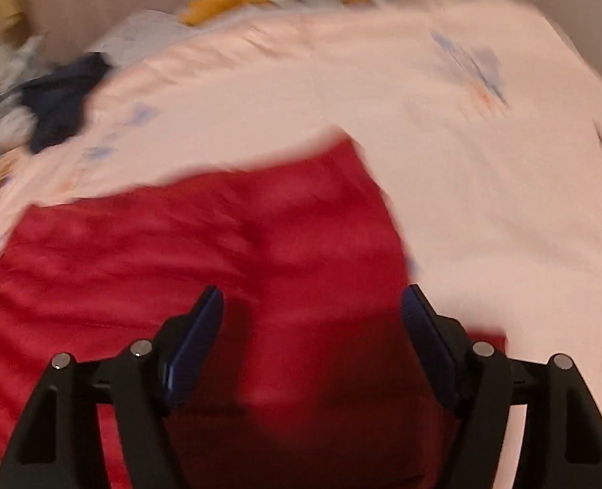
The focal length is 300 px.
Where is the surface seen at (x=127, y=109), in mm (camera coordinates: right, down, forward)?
(-368, -269, 507)

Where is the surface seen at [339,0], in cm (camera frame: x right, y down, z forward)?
(7.9, -51.3, 47.9)

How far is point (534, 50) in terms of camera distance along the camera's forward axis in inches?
12.17

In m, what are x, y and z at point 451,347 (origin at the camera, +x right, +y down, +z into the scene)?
(0.041, 0.030, 0.073)

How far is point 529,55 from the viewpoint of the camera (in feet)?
1.016

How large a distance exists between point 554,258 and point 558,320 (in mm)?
47

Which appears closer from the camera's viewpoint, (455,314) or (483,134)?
(455,314)

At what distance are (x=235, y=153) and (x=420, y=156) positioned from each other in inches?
7.62

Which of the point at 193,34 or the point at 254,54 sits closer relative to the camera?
the point at 254,54

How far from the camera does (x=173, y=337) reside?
0.256 ft

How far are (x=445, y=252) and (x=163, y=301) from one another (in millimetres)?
178

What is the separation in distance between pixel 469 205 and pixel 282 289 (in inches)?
6.14

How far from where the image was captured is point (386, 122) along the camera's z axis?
0.283 m

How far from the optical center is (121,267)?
0.525ft

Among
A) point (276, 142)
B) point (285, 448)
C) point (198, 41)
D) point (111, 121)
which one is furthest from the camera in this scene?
point (111, 121)

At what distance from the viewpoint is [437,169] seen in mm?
231

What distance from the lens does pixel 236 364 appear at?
12.9 centimetres

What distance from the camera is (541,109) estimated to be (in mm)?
241

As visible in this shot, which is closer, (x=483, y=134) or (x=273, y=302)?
(x=273, y=302)

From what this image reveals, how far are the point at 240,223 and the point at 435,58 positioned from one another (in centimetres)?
39.7

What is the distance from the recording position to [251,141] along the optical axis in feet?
1.056

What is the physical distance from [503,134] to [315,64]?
29.9 cm

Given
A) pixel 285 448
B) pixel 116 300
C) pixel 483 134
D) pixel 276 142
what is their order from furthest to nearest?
pixel 276 142, pixel 483 134, pixel 116 300, pixel 285 448
